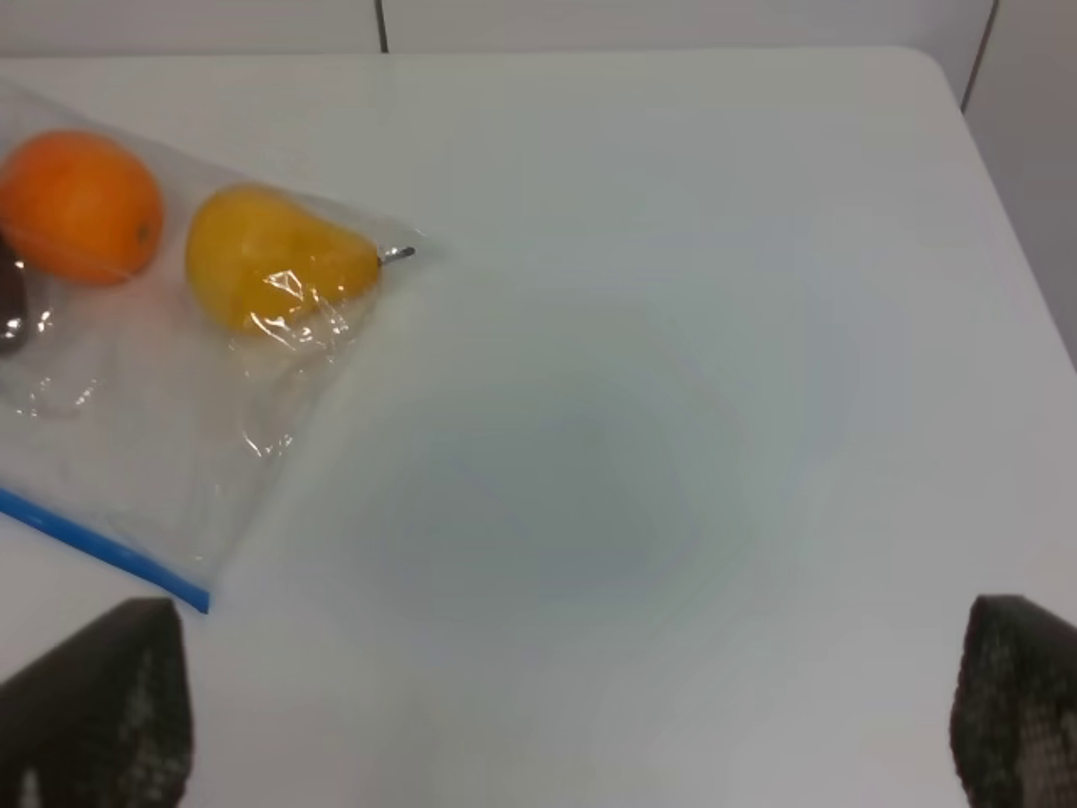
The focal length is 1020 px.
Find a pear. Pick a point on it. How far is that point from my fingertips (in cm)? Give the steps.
Where the fingertips would meet: at (563, 660), depth ≈ 12.0 cm
Pear: at (266, 256), depth ≈ 49.5 cm
Forward = object depth - fingertip depth = 49.5 - 12.0 = 37.5 cm
Right of the fingertips ≈ -13.5 cm
Down from the fingertips ≈ -10.1 cm
Total distance = √(forward² + right² + down²) = √(37.5² + (-13.5)² + (-10.1)²) = 41.1 cm
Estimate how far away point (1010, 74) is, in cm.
64.7
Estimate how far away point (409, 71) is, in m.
0.66
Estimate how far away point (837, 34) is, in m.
0.67
